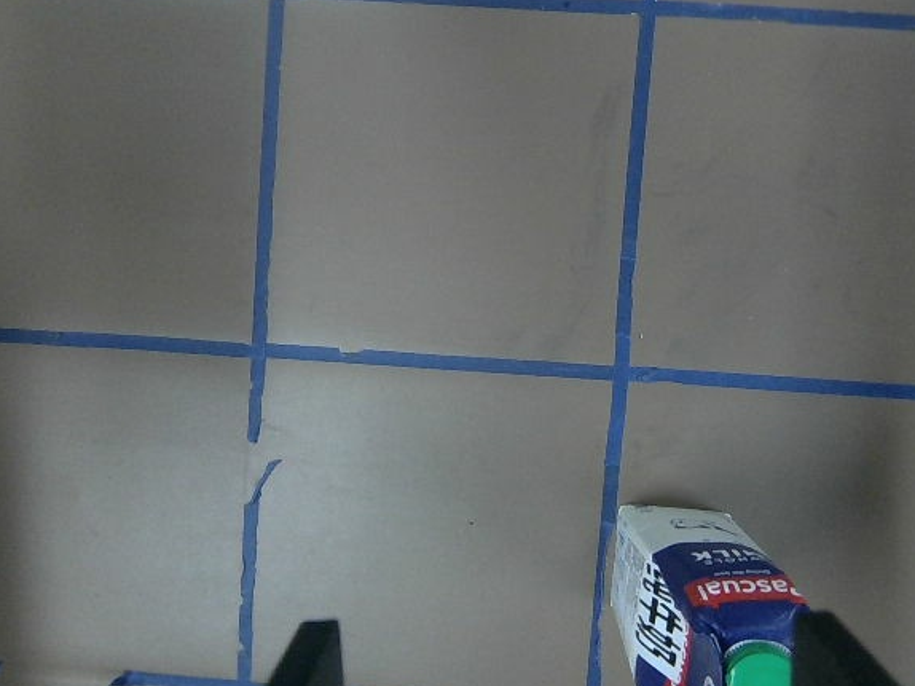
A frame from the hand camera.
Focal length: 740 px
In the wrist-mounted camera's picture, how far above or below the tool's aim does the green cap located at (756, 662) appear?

You need 82 mm down.

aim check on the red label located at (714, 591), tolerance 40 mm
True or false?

False

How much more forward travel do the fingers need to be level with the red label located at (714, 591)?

Looks like 173 mm.

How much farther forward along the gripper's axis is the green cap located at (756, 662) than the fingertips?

Roughly 145 mm.

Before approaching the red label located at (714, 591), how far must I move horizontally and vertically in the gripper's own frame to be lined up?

Move 83 mm to the right and 62 mm down.

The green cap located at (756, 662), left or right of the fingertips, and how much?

Just about 93 mm to the right.

